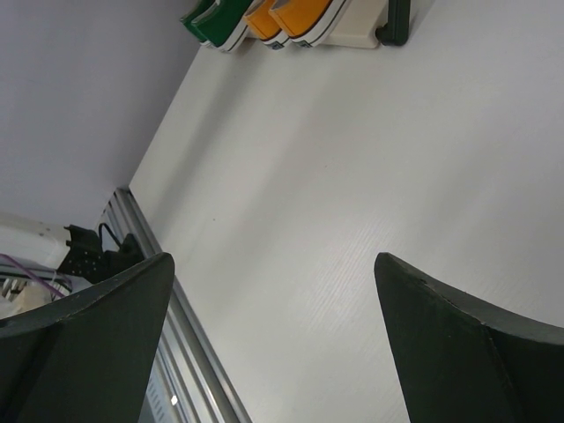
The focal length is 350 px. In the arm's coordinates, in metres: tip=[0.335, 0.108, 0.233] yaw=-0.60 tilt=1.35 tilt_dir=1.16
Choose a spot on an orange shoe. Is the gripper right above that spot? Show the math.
Orange shoe: pixel (308, 21)
Where the gripper would land: (436, 311)
Error right in the image ≈ -0.074 m
Error up in the image ≈ 0.359 m
Image right, in the arm's axes = (cos(yaw), sin(yaw)) = (cos(-0.60), sin(-0.60)) = (0.825, -0.565)
Image up, in the arm's axes = (-sin(yaw), cos(yaw)) = (0.565, 0.825)
Move = error right × image right + error up × image up = -0.074 × (0.825, -0.565) + 0.359 × (0.565, 0.825) = (0.142, 0.338) m
Target = tip + move = (0.335, 0.108) + (0.142, 0.338) = (0.477, 0.446) m
Distance to move = √(0.142² + 0.338²) = 0.367 m
Lined up (within 0.02 m)? 0.367 ≥ 0.02, so no
